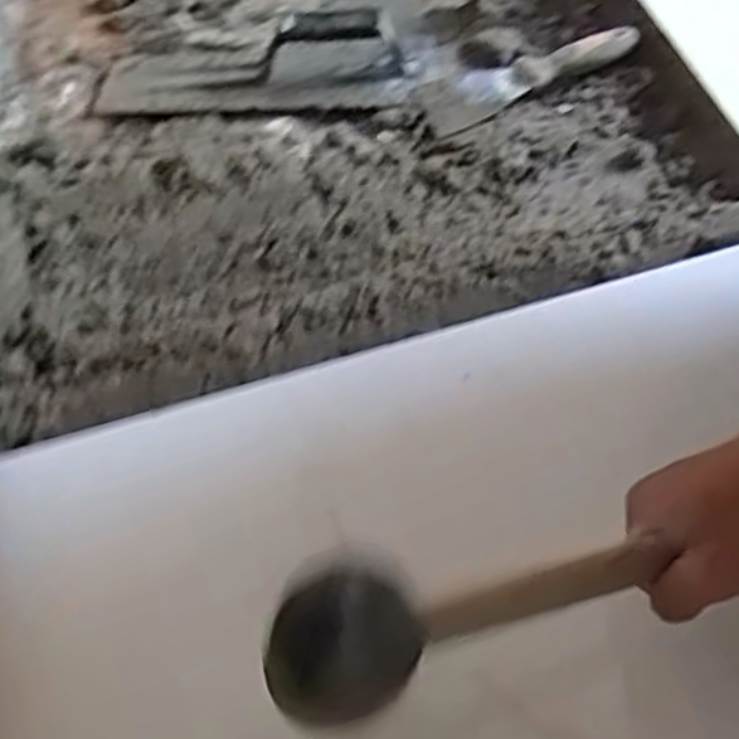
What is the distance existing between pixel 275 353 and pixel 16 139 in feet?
1.317

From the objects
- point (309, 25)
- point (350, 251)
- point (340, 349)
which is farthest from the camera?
point (309, 25)

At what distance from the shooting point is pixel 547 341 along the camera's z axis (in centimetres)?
58.4

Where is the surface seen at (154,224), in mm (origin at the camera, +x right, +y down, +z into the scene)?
(-159, -112, 702)

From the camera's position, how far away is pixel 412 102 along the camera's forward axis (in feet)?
2.614

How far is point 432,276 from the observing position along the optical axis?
2.077ft

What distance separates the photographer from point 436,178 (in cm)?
71.2

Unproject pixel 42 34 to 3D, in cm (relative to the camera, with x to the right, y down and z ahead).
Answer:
(-32.9, -34.5, 95.0)

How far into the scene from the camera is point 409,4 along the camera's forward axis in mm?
901

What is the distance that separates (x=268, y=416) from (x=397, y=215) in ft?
0.663

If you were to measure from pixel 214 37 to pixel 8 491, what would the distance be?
20.50 inches

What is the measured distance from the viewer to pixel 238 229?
698 millimetres

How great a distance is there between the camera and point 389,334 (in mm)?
620

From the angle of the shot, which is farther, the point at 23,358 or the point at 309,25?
the point at 309,25

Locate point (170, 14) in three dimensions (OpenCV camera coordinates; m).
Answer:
(-0.200, -0.367, 0.941)

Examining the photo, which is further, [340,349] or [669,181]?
[669,181]

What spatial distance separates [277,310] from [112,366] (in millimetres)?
115

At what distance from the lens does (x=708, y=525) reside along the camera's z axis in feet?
1.292

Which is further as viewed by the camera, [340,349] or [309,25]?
[309,25]

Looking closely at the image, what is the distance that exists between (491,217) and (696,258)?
16.7 cm

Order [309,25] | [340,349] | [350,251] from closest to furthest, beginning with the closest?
[340,349] → [350,251] → [309,25]

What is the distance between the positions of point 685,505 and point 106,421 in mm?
369

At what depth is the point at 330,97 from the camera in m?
0.808
